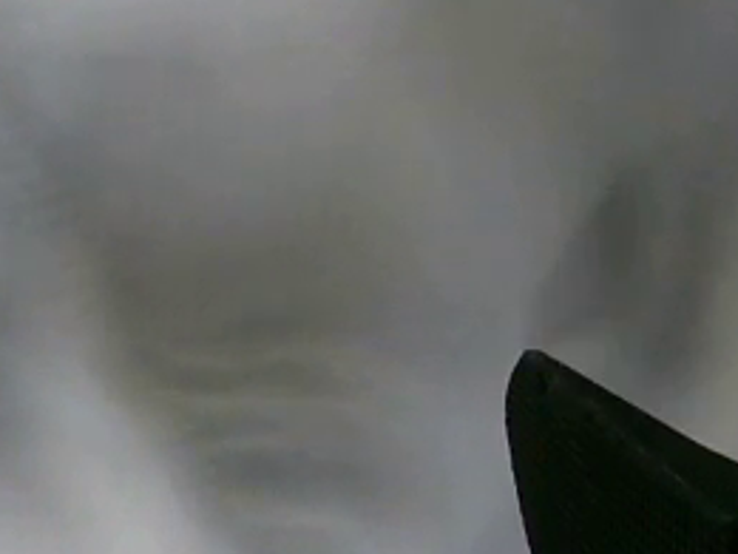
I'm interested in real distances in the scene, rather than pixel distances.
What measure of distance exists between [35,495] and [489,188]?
4.27 inches

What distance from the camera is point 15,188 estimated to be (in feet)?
0.519

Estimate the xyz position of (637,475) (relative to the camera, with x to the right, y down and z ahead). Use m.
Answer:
(0.024, 0.018, 0.106)

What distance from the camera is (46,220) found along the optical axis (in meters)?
0.161

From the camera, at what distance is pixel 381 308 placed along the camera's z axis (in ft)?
0.541

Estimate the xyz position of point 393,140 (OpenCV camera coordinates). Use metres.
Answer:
(0.003, -0.018, 0.147)

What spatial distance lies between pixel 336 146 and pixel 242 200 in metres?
0.016

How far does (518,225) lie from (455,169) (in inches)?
0.48

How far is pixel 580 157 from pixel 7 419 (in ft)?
0.357

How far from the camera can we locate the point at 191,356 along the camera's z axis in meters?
0.175

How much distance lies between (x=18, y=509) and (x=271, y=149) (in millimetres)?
100

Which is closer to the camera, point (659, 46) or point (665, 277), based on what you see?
point (659, 46)

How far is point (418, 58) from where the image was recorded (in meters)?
0.138

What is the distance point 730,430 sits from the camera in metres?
0.172

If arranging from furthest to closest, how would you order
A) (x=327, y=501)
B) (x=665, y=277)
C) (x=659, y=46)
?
1. (x=327, y=501)
2. (x=665, y=277)
3. (x=659, y=46)

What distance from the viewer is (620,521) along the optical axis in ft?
0.364

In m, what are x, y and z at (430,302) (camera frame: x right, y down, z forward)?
(0.008, 0.004, 0.163)

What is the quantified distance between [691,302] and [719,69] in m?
0.036

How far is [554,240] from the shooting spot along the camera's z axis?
15.4cm

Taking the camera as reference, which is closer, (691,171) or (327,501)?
(691,171)

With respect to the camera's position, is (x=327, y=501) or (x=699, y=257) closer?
(x=699, y=257)

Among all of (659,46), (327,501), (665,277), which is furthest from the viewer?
(327,501)

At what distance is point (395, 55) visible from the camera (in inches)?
5.45
